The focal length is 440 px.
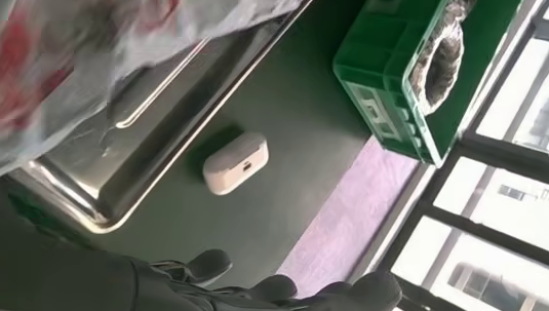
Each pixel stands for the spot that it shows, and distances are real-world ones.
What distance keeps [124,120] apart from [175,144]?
0.05m

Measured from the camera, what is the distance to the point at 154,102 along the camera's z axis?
1.178 ft

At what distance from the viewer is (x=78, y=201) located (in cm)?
32.4

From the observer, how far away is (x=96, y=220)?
1.095 ft

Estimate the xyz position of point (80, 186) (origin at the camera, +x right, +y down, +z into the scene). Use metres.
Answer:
(-0.144, 0.023, 0.328)

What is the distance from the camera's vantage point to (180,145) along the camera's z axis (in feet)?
1.25

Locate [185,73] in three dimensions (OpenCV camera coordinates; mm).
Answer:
(-75, -69, 376)

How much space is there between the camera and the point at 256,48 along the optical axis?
1.405 ft

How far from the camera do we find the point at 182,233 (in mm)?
567

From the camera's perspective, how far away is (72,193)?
0.32 m

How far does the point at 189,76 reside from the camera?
379 mm

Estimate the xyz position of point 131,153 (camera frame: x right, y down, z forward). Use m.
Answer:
(-0.114, -0.001, 0.355)

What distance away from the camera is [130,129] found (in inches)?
13.73
